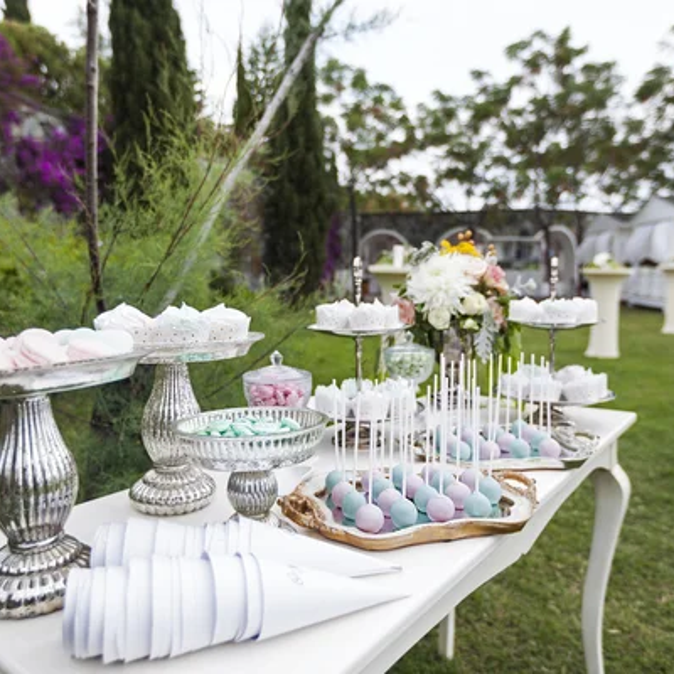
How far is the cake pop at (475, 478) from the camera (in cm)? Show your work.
Endpoints: (458, 477), (489, 485)
Actual size: about 6.3 cm
Apparent size = sqrt((489 - 458)^2 + (485 - 477)^2) = 32 px
Focal length: about 600 px
Depth = focal length * actual size / apparent size = 600 * 6.3 / 32 = 118.1 cm
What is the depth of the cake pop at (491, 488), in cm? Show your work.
Endpoints: (481, 478), (500, 499)
Actual size: about 5.4 cm
Apparent size = sqrt((500 - 481)^2 + (499 - 478)^2) = 28 px
Depth = focal length * actual size / apparent size = 600 * 5.4 / 28 = 115.7 cm
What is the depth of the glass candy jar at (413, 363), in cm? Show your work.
Endpoints: (384, 361), (435, 361)
Actual size: about 15.6 cm
Apparent size = 435 - 384 = 51 px
Depth = focal length * actual size / apparent size = 600 * 15.6 / 51 = 183.5 cm
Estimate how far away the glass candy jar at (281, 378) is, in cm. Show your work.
Endpoints: (242, 379), (312, 379)
Actual size: about 16.9 cm
Apparent size = 312 - 242 = 70 px
Depth = focal length * actual size / apparent size = 600 * 16.9 / 70 = 144.9 cm
